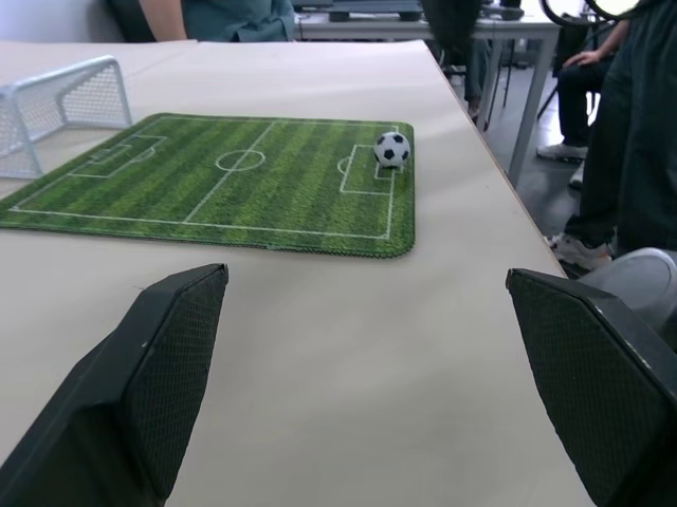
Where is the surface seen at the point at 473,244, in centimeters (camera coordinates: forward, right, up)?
(19.8, 6.4, 0.5)

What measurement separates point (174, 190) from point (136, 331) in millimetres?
192

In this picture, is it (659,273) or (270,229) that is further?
(659,273)

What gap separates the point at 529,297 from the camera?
0.307 ft

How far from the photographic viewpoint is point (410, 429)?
119 mm

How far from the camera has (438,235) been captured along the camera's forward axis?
204 mm

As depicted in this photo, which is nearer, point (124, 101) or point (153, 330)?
point (153, 330)

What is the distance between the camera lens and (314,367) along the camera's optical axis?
13.7cm

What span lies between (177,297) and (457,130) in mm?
308

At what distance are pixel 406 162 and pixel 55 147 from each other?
0.840 feet

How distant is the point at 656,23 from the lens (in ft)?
2.736

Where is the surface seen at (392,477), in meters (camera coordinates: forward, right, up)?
(0.108, 0.014, -0.058)

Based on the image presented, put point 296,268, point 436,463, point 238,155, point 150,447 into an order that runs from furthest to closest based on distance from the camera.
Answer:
point 238,155 > point 296,268 > point 436,463 > point 150,447

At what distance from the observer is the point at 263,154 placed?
28.6cm

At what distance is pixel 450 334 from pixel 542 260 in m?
0.070

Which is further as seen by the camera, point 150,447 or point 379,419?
point 379,419

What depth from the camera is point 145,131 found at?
330 millimetres

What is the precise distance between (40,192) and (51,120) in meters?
0.154

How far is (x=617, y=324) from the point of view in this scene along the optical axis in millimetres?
67

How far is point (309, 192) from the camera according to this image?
23.7 cm

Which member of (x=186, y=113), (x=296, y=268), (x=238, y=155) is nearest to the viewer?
(x=296, y=268)

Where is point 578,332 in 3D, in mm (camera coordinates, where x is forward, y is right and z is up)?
(74, 43, -14)

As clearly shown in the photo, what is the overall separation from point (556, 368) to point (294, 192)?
0.590ft
